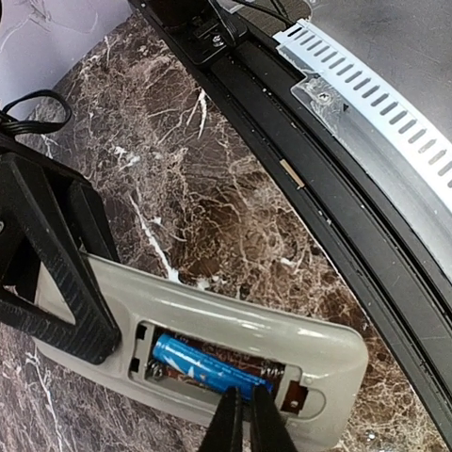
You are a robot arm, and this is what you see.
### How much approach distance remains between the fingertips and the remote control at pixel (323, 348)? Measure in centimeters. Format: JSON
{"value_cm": 0.6}

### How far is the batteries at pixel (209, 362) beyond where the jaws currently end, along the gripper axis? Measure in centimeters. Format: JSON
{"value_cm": 0.8}

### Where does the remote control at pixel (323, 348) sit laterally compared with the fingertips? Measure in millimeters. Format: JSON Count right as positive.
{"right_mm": 23}

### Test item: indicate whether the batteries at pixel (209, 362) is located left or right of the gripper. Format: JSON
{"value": "left"}

